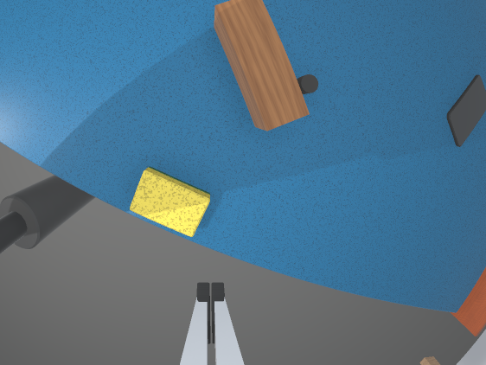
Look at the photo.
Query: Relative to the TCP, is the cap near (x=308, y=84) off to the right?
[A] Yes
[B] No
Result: [A]
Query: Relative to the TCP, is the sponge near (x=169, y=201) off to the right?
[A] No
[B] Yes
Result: [A]
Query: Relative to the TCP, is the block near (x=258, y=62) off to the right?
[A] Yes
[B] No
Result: [A]
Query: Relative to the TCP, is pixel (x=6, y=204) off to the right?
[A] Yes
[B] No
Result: [B]
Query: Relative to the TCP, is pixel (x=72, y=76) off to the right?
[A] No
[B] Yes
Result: [A]
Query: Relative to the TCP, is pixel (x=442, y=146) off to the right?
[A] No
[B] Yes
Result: [B]
